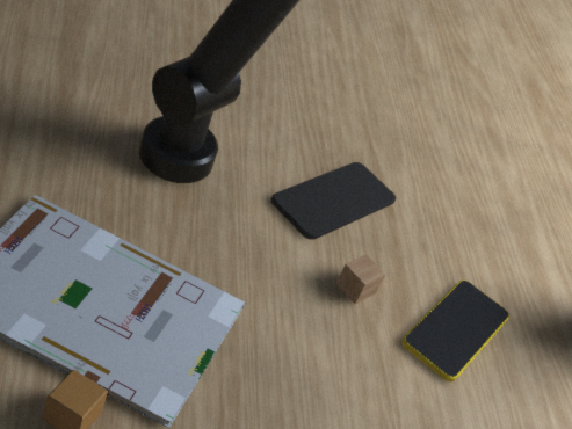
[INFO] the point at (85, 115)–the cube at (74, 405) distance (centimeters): 43
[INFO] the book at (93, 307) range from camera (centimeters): 90
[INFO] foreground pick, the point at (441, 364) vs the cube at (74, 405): cube at (74, 405)
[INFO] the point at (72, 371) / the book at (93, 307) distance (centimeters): 10
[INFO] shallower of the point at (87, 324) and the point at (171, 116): point at (87, 324)
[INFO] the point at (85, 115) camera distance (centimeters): 111
